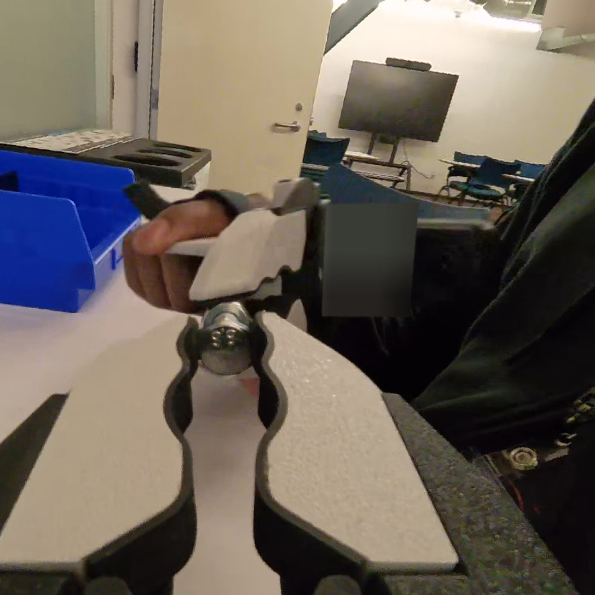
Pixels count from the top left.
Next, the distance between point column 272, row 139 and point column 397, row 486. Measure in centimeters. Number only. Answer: 286.6
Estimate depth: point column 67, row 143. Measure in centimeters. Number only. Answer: 127.1
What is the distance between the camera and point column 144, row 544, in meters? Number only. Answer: 0.059
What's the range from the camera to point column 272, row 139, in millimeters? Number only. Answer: 2780
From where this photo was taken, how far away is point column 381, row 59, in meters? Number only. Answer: 5.530
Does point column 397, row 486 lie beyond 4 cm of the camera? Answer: yes
